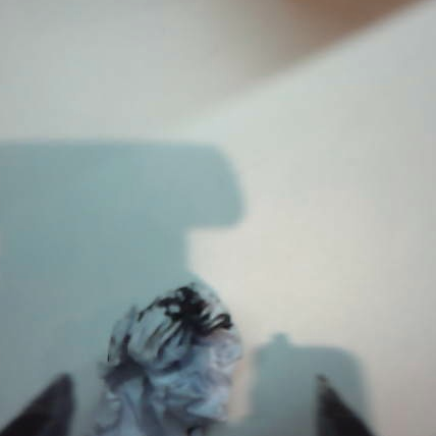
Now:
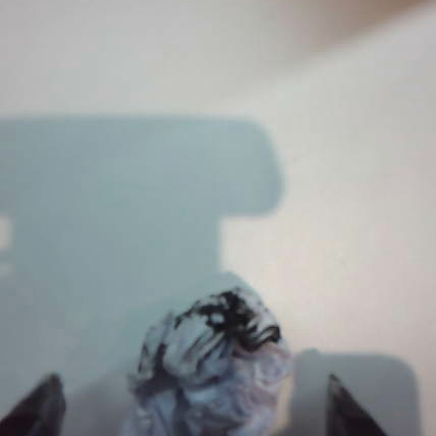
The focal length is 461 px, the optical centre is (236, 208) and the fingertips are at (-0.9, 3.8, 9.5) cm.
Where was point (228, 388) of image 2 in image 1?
[188, 371]
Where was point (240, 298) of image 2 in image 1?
[195, 292]
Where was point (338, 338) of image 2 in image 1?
[290, 328]
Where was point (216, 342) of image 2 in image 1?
[174, 330]
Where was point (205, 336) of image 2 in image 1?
[164, 325]
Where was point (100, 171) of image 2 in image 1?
[75, 189]
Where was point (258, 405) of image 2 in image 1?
[214, 385]
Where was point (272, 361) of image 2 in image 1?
[225, 345]
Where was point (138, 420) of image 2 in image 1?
[107, 402]
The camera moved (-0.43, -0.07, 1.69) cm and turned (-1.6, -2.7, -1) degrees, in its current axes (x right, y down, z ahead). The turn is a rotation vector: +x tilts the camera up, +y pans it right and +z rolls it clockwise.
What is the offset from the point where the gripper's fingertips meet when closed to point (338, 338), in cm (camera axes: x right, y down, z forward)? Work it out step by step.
In image 1: (290, 328)
Lens distortion: small
With the camera's turn undone = (290, 328) rotated by (1.6, 2.7, 1) degrees = (310, 316)
Disparity in x = 310 - 338 = -28 px
Pixels from centre = 310 - 236 = 74 px
Depth = (focal length × move right - pixels from centre × move ahead) / disparity = (461 × (-0.43) - 74 × 1.69) / (-28) = (-198.23 - 125.06) / (-28) = -323.29 / (-28) = 11.5 cm
Right of the camera = (x - centre x) × depth / focal length = (338 - 236) × 11.5 / 461 = 2.5 cm
Down from the camera = (y - centre y) × depth / focal length = (338 - 208) × 11.5 / 461 = 3.2 cm
From the fingertips = (right, down, depth) - fingertips = (2.5, 3.2, 11.5) - (-0.9, 3.8, 9.5) = (3.4, -0.6, 2.0) cm
Is that point where the fingertips would close? no
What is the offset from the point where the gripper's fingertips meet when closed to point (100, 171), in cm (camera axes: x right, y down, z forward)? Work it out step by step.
In image 1: (75, 189)
Lens distortion: small
With the camera's turn undone = (75, 189) rotated by (1.6, 2.7, 1) degrees = (99, 174)
Disparity in y = 174 - 171 = 3 px, too small to triangulate
Estimated depth ≈ 12.5 cm
Right of the camera = (x - centre x) × depth / focal length = (100 - 236) × 12.5 / 461 = -3.7 cm
Down from the camera = (y - centre y) × depth / focal length = (171 - 208) × 12.5 / 461 = -1.0 cm
From the fingertips = (right, down, depth) - fingertips = (-3.7, -1.0, 12.5) - (-0.9, 3.8, 9.5) = (-2.8, -4.8, 3.0) cm
Is that point where the fingertips would close? no
